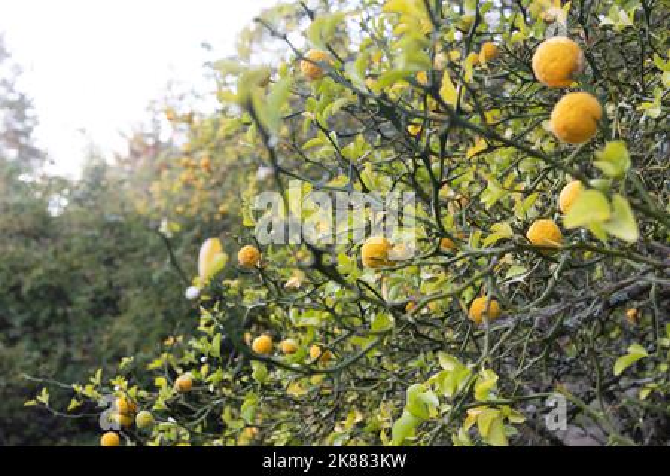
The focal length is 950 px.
- gripper opening for the green leaf at (623,220) (millimeters): 22
- the yellow fruit at (557,61)_width (millimeters): 41
- point-to-point distance the green leaf at (623,220)–the yellow fruit at (557,61) (millimeters): 163
- the green leaf at (623,220) overall length (millimeters): 33
- viewer distance to the yellow fruit at (557,61) (millimeters): 756
